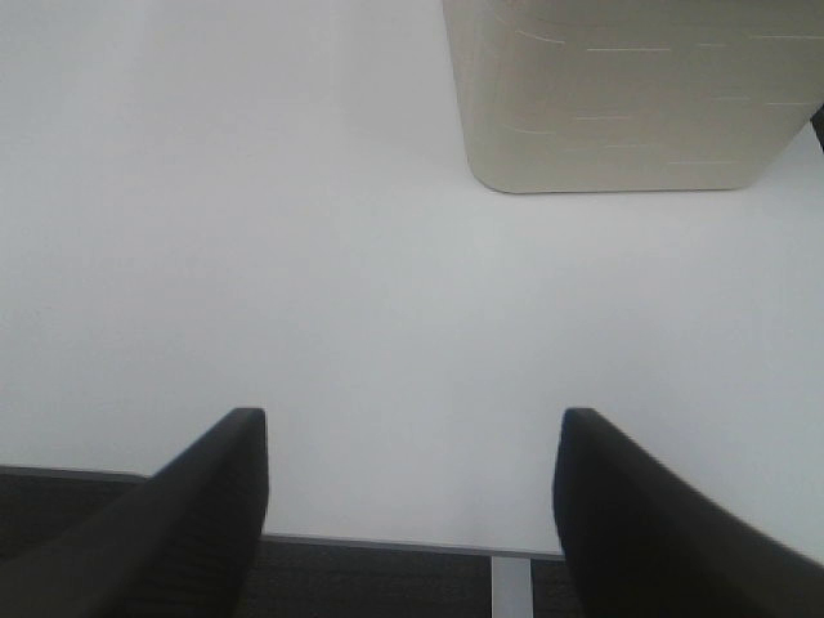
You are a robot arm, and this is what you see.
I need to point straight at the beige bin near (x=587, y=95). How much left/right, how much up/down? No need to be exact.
11 cm right / 4 cm up

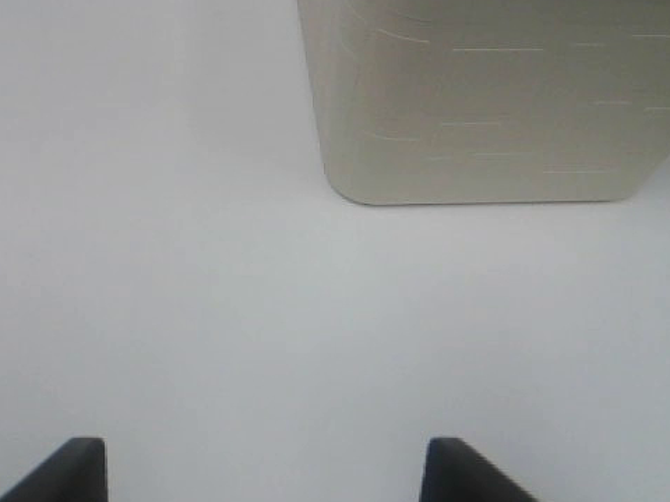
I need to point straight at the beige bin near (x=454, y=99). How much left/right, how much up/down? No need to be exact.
11 cm right / 4 cm up

